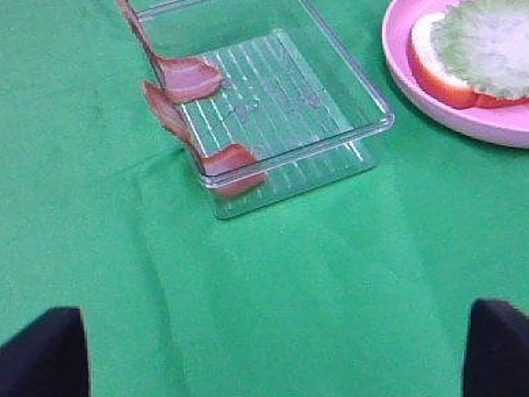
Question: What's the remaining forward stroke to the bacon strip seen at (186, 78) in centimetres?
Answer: Around 42.6 cm forward.

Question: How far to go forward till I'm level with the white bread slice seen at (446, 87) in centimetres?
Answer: The white bread slice seen at (446, 87): 37.8 cm.

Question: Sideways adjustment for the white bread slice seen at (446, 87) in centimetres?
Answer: Maybe 13.2 cm to the right.

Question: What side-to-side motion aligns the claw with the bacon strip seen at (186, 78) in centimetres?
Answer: 6.3 cm to the left, more or less.

